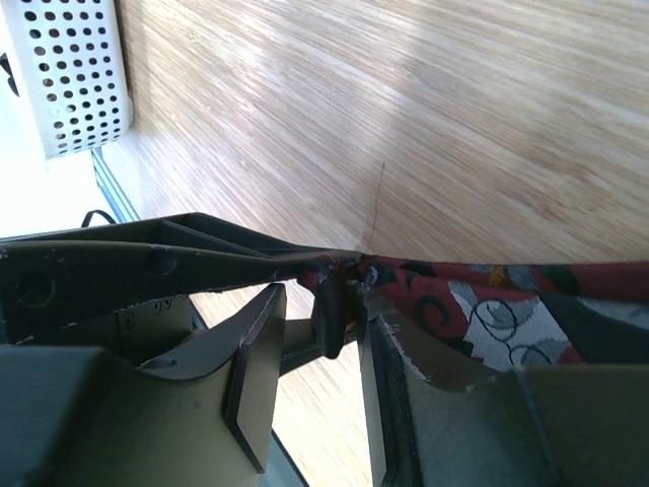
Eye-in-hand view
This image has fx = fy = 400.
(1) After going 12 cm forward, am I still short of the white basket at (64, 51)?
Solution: Yes.
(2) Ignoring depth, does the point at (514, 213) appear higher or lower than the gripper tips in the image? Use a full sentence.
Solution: The point at (514, 213) is higher in the image.
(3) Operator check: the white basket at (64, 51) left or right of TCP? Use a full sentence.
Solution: From the hand's current position, the white basket at (64, 51) is to the left.
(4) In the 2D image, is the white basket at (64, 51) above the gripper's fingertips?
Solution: Yes.
